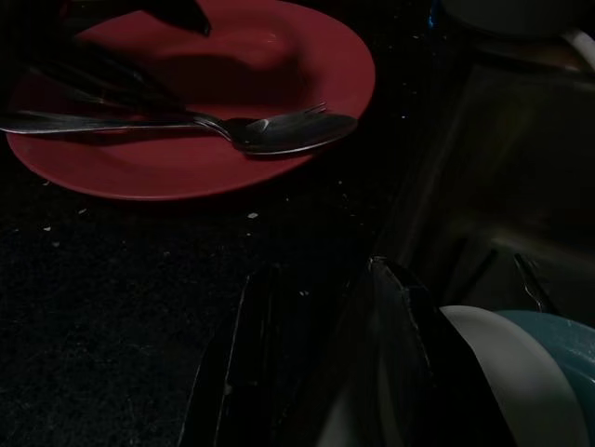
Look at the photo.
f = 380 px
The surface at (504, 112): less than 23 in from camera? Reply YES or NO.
YES
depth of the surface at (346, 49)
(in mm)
~240 mm
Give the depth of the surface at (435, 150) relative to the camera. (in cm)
~21.9 cm
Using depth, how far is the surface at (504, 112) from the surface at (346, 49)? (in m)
~0.145 m
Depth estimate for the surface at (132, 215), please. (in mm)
~181 mm
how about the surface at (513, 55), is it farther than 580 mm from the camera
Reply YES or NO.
NO
